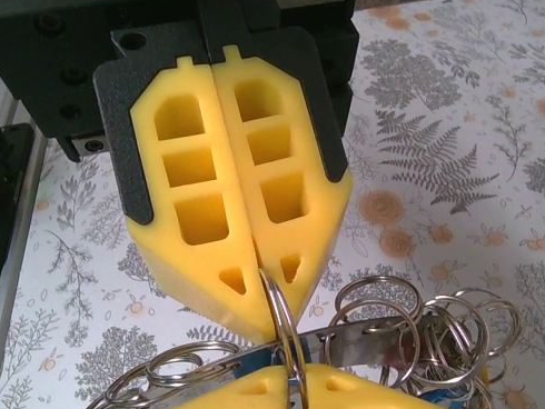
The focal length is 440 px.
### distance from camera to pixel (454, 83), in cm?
49.6

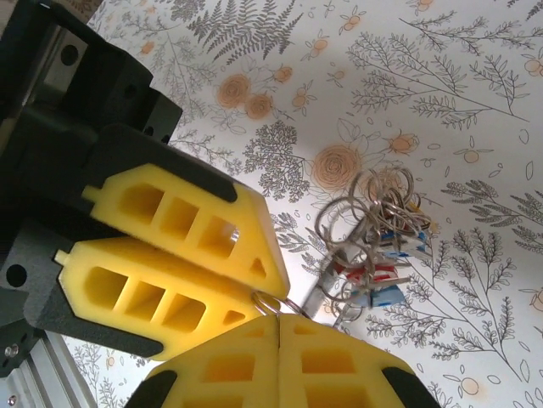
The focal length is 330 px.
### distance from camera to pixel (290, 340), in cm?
7.4

